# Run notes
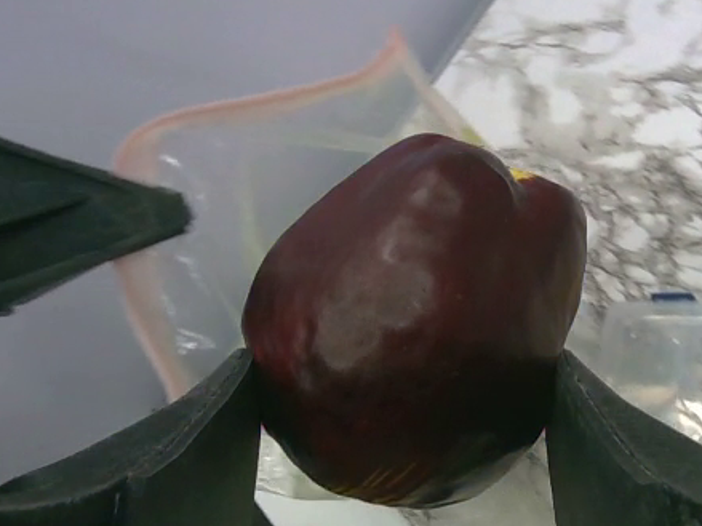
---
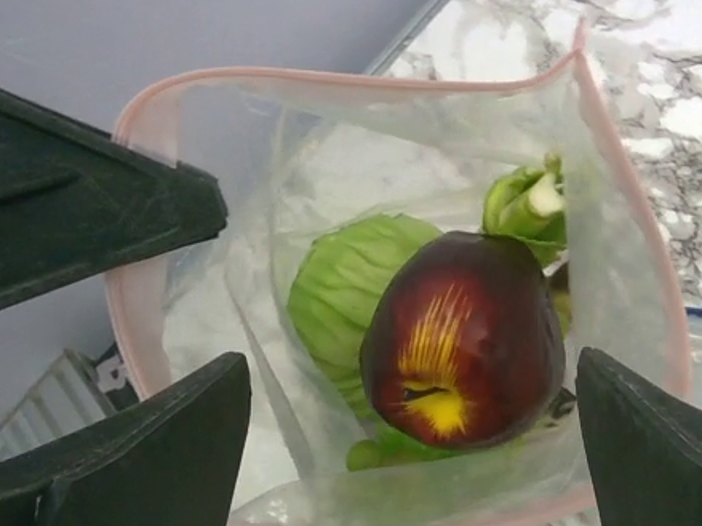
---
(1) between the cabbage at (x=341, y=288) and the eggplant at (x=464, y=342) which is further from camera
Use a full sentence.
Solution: Checking the cabbage at (x=341, y=288) against the eggplant at (x=464, y=342), the farther from the camera turns out to be the cabbage.
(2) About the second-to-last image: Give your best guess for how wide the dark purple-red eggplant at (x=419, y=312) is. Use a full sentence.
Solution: Side to side, the width of the dark purple-red eggplant at (x=419, y=312) is about 0.066 meters.
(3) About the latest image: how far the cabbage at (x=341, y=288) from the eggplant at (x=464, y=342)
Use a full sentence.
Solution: As the crow flies, the cabbage at (x=341, y=288) to the eggplant at (x=464, y=342) is 0.092 meters.
